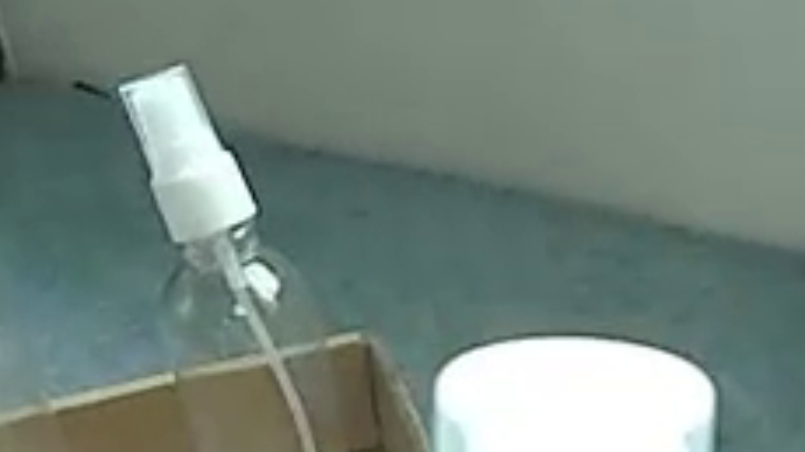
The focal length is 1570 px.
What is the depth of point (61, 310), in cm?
59.5
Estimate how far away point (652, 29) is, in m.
0.582
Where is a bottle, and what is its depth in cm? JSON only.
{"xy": [232, 303], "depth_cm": 40.9}
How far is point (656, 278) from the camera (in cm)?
58.3
